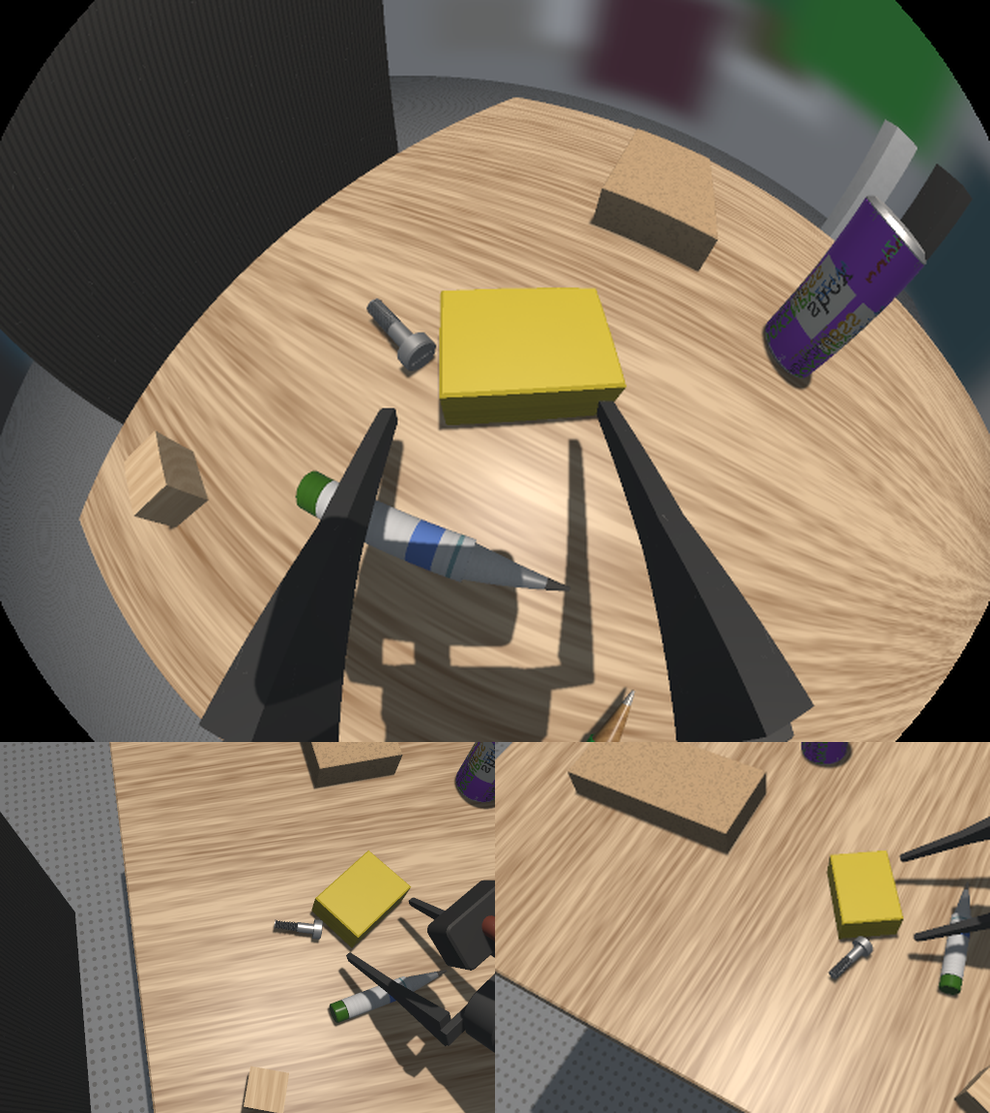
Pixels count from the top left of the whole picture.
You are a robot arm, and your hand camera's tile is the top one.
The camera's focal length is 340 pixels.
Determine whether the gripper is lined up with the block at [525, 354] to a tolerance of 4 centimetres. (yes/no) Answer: Yes.
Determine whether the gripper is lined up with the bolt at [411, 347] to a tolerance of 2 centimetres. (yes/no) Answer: No.
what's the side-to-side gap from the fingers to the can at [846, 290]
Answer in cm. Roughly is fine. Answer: 20 centimetres right.
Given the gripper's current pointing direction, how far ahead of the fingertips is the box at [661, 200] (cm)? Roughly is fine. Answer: 14 centimetres.
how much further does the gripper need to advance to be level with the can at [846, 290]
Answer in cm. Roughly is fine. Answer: 2 centimetres.
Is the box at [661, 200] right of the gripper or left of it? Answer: Right.
